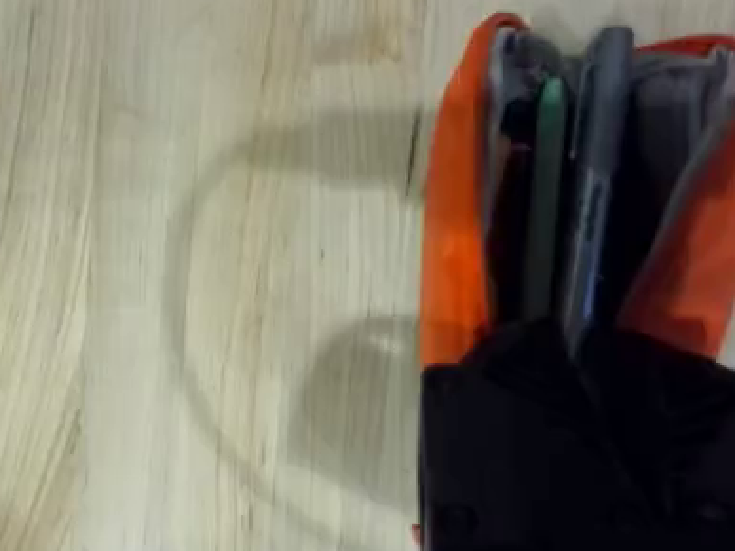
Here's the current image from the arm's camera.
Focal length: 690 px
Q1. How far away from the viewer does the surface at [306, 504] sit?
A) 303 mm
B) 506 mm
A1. A

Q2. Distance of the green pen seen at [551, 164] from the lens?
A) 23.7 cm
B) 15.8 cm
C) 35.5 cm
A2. A

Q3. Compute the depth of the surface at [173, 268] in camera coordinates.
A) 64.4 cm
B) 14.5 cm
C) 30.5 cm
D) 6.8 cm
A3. C

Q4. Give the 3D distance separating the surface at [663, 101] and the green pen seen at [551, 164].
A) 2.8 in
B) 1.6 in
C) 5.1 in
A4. B

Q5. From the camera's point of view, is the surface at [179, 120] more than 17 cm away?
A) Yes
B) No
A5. A

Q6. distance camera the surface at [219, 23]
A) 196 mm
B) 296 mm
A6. B

